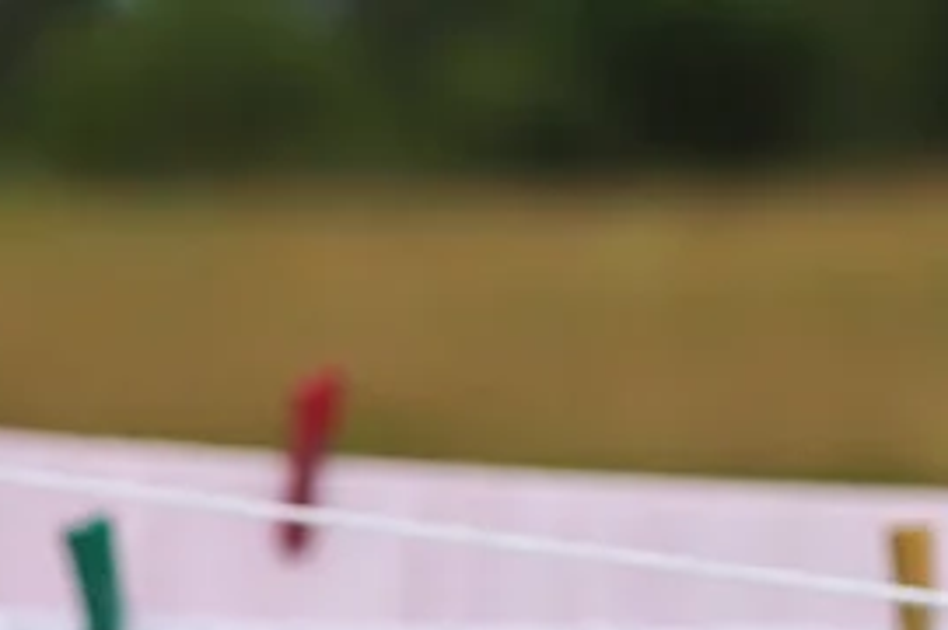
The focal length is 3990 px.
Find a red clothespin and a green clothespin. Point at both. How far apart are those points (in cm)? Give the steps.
Red clothespin: pixel (309, 446), depth ≈ 140.1 cm
Green clothespin: pixel (106, 621), depth ≈ 123.0 cm
Offset across the image ≈ 7.3 cm
Depth offset = 140.1 - 123.0 = 17.1 cm
Distance = √(offset across the image² + depth offset²) = √(7.3² + 17.1²) = 18.6 cm
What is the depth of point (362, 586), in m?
1.53
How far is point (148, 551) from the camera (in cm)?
154.9
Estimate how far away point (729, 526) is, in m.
1.52
